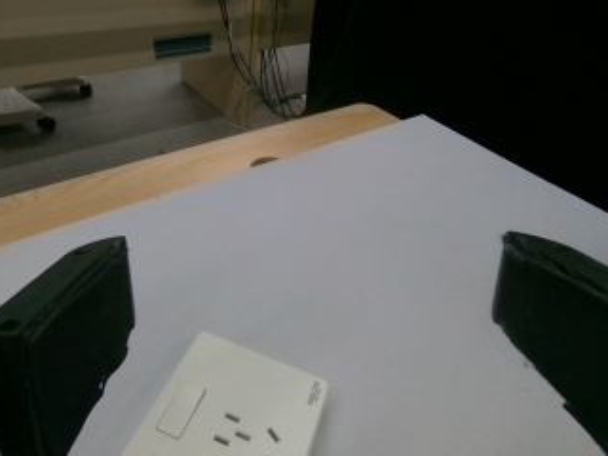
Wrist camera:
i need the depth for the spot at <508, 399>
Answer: Maybe 0.277 m.
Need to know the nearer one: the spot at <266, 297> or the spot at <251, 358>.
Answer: That's the spot at <251, 358>.
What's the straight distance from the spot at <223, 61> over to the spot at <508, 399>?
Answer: Approximately 1.755 m.
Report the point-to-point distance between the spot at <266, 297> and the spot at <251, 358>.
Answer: Somewhere around 0.073 m.
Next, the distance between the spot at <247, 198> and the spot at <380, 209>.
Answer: Just about 0.131 m.
